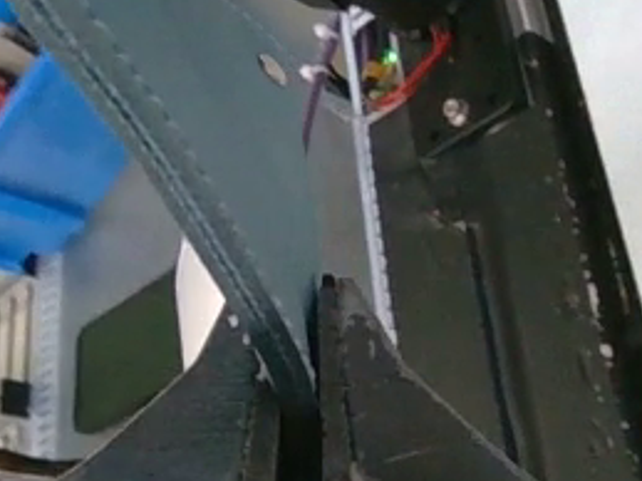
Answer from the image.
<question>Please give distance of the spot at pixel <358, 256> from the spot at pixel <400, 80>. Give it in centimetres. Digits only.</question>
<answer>10.2</answer>
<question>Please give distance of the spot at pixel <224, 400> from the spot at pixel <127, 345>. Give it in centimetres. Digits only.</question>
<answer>65.9</answer>
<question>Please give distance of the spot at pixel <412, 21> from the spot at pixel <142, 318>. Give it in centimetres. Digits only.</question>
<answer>29.3</answer>
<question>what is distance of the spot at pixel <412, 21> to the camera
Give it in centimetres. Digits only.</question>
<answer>57.7</answer>
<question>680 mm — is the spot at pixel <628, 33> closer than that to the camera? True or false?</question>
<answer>true</answer>
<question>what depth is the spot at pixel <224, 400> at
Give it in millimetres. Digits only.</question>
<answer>97</answer>
